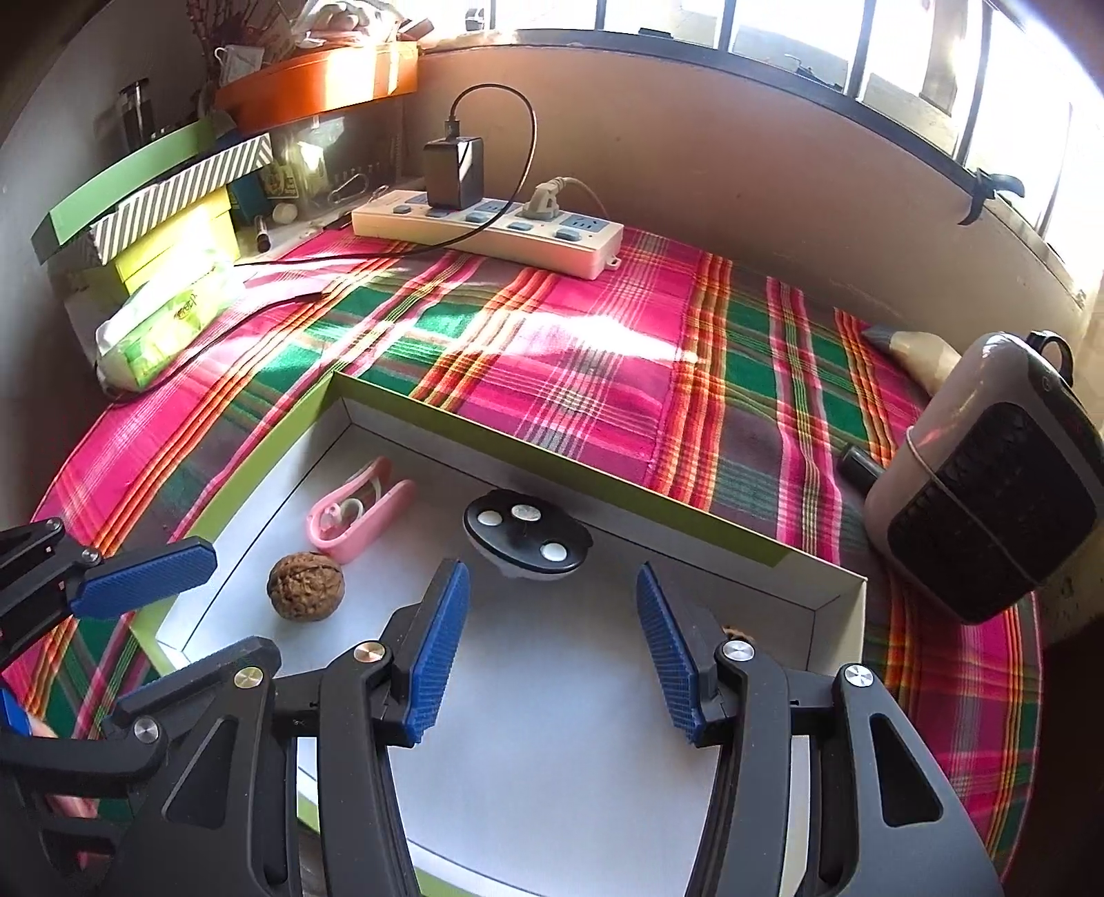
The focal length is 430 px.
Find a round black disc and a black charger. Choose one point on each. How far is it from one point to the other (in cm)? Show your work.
Round black disc: at (526, 533), depth: about 14.4 cm
Black charger: at (452, 173), depth: about 29.0 cm
Offset in the image plane: about 27.7 cm
Depth offset = 29.0 - 14.4 = 14.6 cm
Distance = sqrt(offset in the image plane^2 + depth offset^2) = sqrt(27.7^2 + 14.6^2) = 31.3 cm
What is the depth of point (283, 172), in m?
0.349
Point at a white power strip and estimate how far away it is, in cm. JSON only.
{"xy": [541, 250], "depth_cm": 29.3}
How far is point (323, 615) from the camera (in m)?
0.127
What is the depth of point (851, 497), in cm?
19.0
